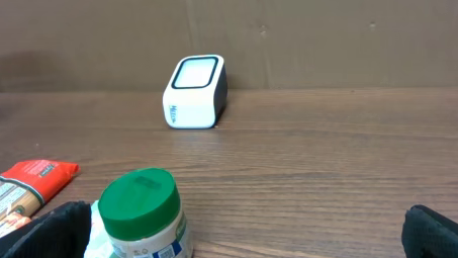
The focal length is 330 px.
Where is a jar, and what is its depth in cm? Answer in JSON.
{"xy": [140, 202], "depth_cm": 26.8}
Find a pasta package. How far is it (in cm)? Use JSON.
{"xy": [22, 188], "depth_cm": 39.6}
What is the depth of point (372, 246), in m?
0.296
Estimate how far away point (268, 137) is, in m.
0.490
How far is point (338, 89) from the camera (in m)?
0.607
